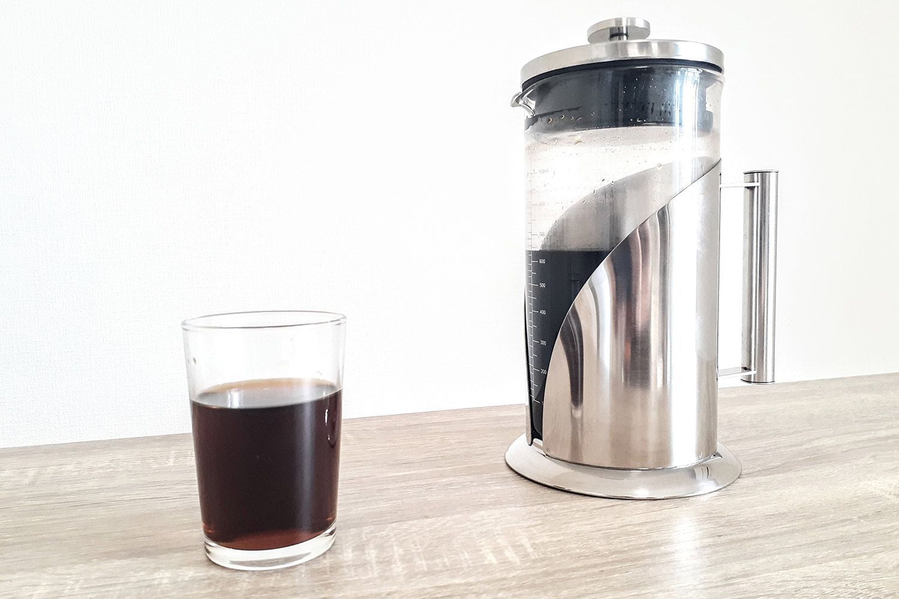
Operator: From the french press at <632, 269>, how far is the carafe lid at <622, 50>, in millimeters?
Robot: roughly 103 millimeters
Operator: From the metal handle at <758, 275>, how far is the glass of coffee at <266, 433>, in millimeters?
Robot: roughly 285 millimeters
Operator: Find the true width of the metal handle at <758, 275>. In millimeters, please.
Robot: roughly 16 millimeters
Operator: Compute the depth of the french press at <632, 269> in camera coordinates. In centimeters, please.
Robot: roughly 47.0 centimeters
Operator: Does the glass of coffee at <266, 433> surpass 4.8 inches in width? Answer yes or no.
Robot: no
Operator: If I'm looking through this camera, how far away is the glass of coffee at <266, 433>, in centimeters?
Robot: roughly 39.9 centimeters
